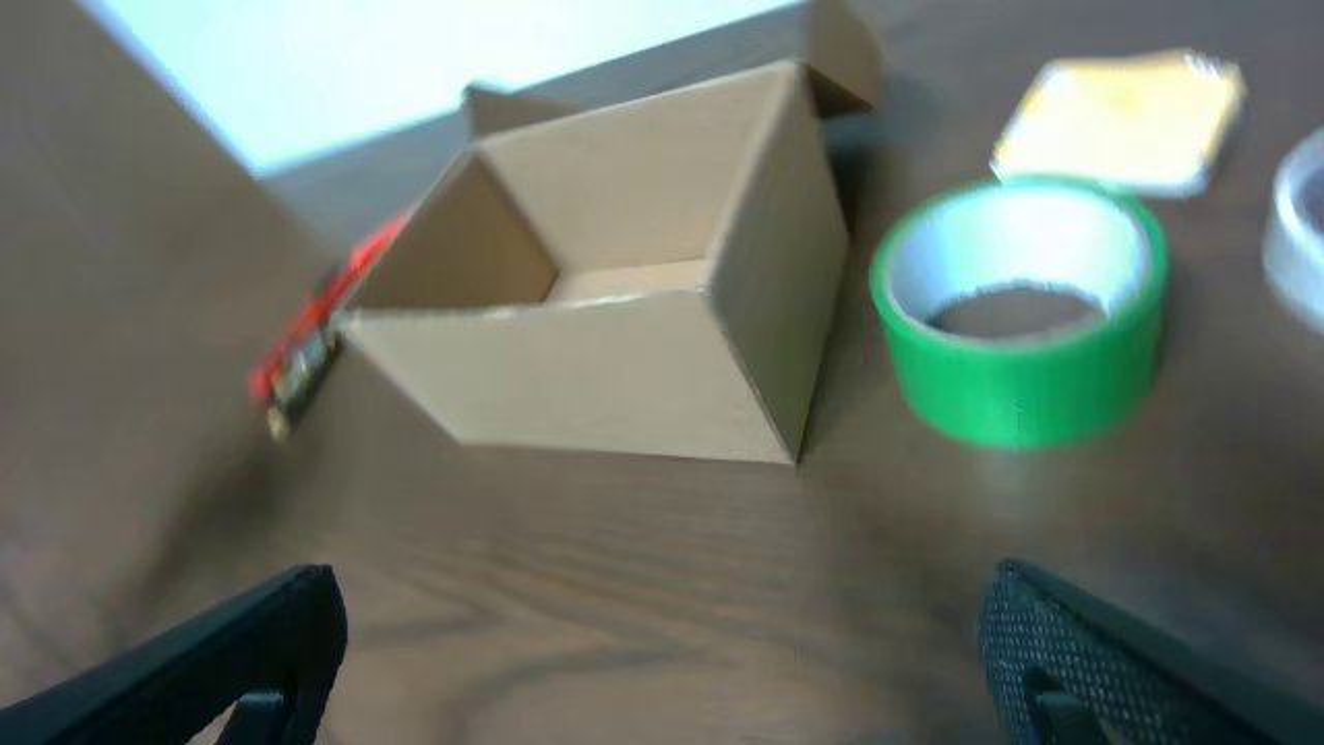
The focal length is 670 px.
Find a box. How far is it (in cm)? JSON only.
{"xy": [590, 303], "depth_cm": 21.6}
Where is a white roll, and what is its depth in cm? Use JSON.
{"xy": [1294, 234], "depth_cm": 21.3}
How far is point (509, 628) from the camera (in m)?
0.272
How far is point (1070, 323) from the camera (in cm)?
25.3
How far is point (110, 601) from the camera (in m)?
0.407
